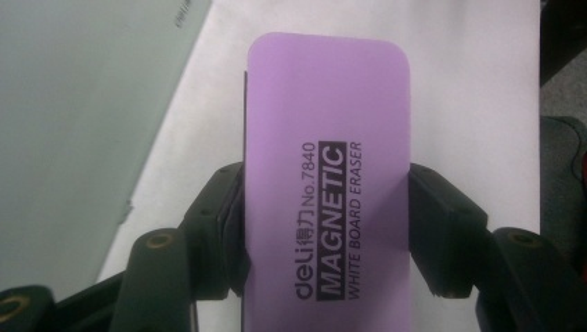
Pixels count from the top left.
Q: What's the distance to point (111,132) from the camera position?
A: 4.7 in
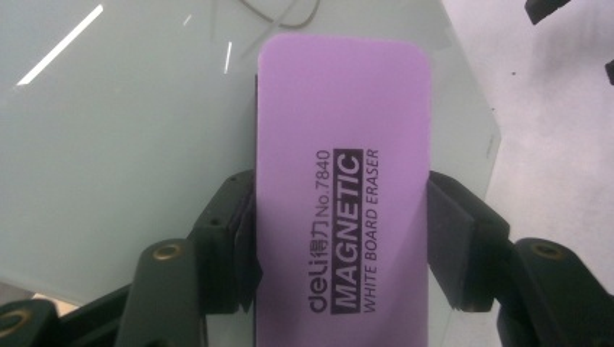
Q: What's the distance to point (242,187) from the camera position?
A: 3.3 in
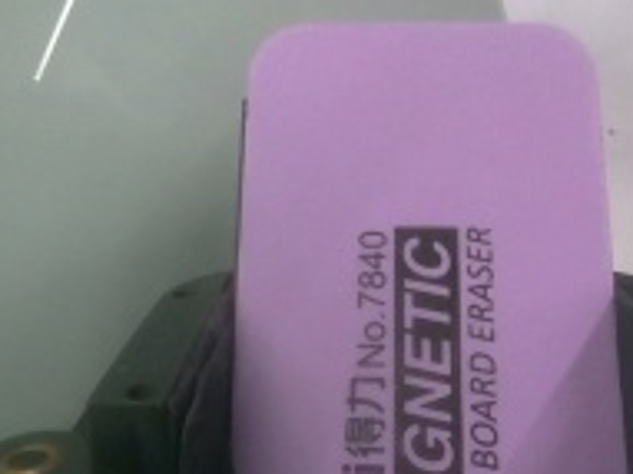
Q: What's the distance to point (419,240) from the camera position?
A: 3.4 in
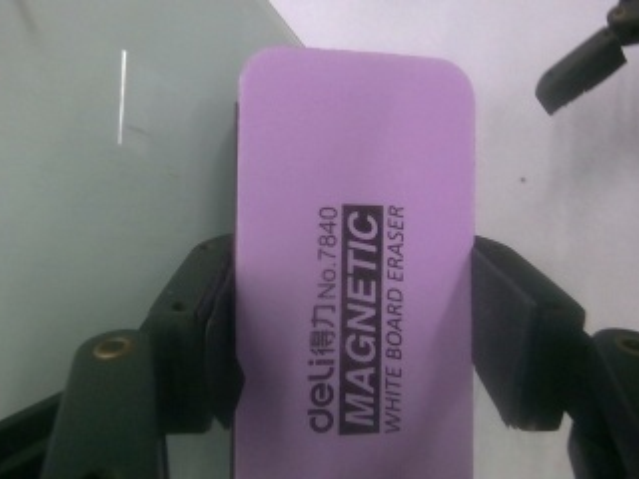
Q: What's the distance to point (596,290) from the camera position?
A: 8.9 in
